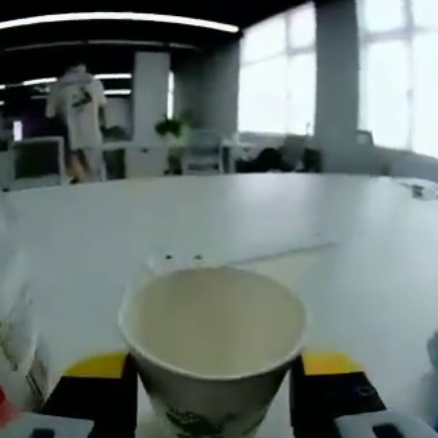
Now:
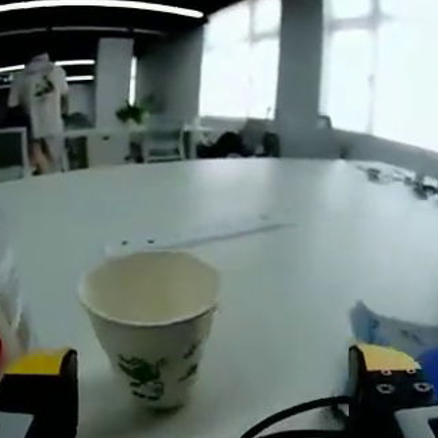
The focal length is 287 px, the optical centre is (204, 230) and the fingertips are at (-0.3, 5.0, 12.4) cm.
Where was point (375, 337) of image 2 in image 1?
out of view
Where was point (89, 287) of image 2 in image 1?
[133, 312]
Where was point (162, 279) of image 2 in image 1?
[220, 304]
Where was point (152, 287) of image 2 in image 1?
[207, 315]
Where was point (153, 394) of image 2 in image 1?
out of view
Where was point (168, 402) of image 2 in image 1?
out of view
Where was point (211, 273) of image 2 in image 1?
[292, 299]
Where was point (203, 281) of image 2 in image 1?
[280, 310]
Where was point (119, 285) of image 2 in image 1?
[169, 312]
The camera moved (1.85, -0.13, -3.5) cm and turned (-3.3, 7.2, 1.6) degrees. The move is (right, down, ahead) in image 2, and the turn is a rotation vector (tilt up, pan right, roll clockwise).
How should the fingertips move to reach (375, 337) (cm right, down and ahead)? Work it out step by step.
In image 1: out of view, so can't triangulate
Estimated depth: about 18.2 cm
Right of the camera: about 13.1 cm
Down from the camera: about 8.2 cm
From the fingertips = (right, down, depth) - fingertips = (13.1, 8.2, 18.2) - (-0.3, 5.0, 12.4) = (13.4, 3.2, 5.8) cm
Between the fingers? no
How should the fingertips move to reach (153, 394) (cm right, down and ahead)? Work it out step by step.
In image 1: out of view, so can't triangulate
Estimated depth: about 13.9 cm
Right of the camera: about -2.8 cm
Down from the camera: about 9.1 cm
From the fingertips = (right, down, depth) - fingertips = (-2.8, 9.1, 13.9) - (-0.3, 5.0, 12.4) = (-2.5, 4.1, 1.5) cm
Between the fingers? no
